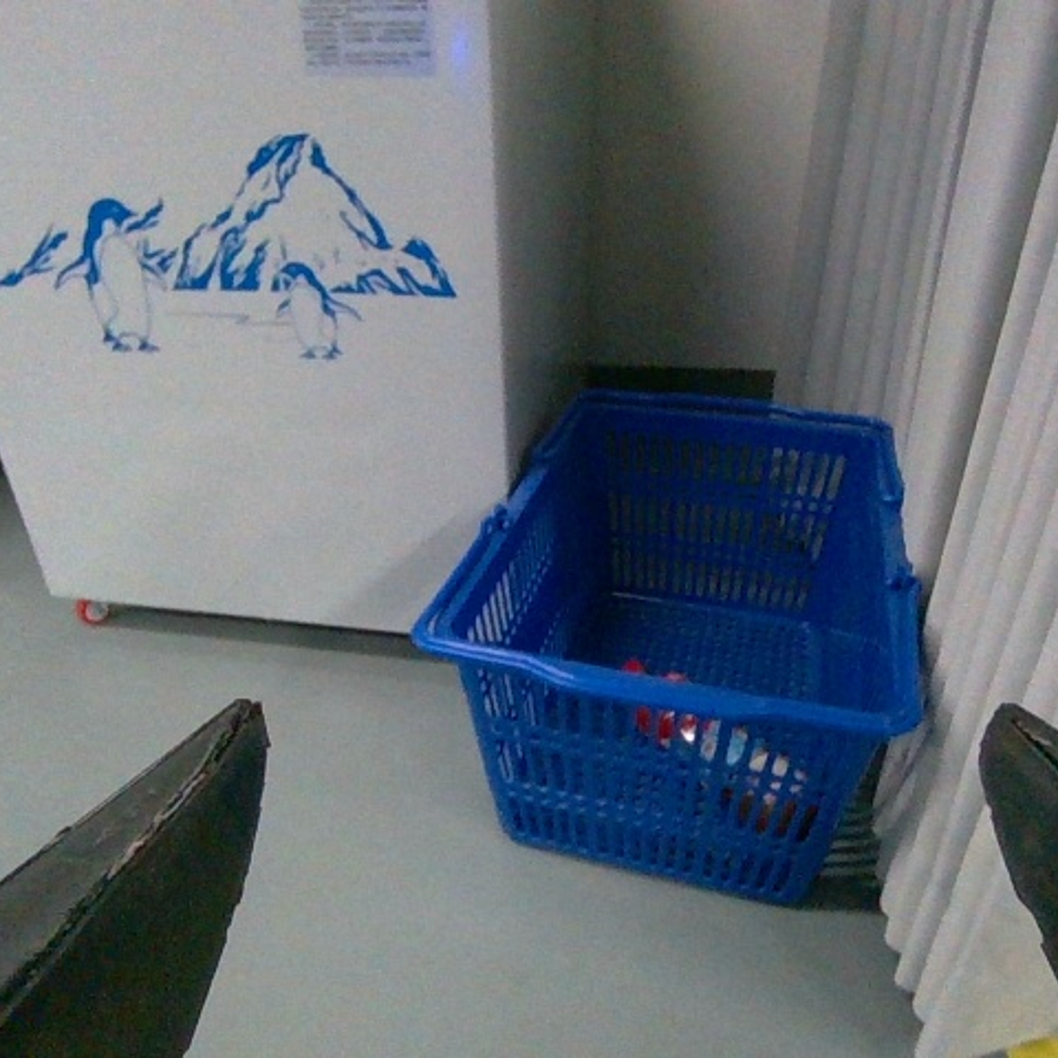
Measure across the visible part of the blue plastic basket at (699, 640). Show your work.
Actual size ≈ 34.4 cm
Opposite edges: (452, 574), (919, 685)
Size in the image = sqrt((919 - 452)^2 + (685 - 574)^2) = 480 px
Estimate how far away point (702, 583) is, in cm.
99.9
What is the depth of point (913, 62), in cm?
74.4
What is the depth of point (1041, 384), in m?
0.466
